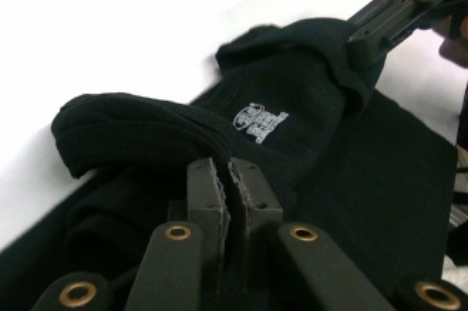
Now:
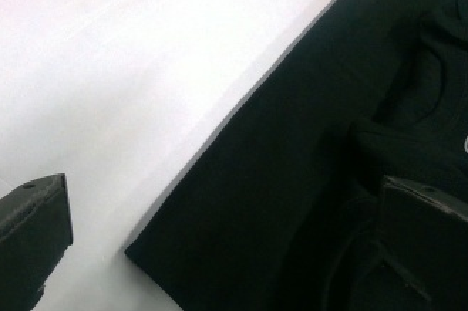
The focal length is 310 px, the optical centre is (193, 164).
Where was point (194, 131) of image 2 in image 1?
[29, 206]
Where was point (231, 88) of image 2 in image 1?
hidden
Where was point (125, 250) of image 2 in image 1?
out of view
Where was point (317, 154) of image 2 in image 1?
hidden
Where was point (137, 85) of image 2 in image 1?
out of view
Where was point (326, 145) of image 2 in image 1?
hidden
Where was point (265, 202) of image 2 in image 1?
hidden
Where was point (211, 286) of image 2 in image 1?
out of view
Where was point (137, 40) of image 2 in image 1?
out of view
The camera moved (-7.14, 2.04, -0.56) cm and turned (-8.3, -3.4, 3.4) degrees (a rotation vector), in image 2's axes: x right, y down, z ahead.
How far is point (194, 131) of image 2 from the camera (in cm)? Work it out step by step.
Match in image 1: (29, 206)
Lens distortion: small
With the camera's turn undone = (29, 206) rotated by (8.3, 3.4, -3.4) degrees = (55, 169)
Disparity in x = 55 - 194 = -139 px
Pixels from centre = 55 - 193 = -138 px
Depth = (focal length * move right - pixels from centre * move ahead) / disparity = (310 * (-7.14) - (-138) * (-0.56)) / (-139) = (-2213.4 - 77.28) / (-139) = -2290.68 / (-139) = 16.5 cm
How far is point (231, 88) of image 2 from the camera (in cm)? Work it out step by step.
Match in image 1: hidden, so can't triangulate
Depth by eye: about 18.1 cm
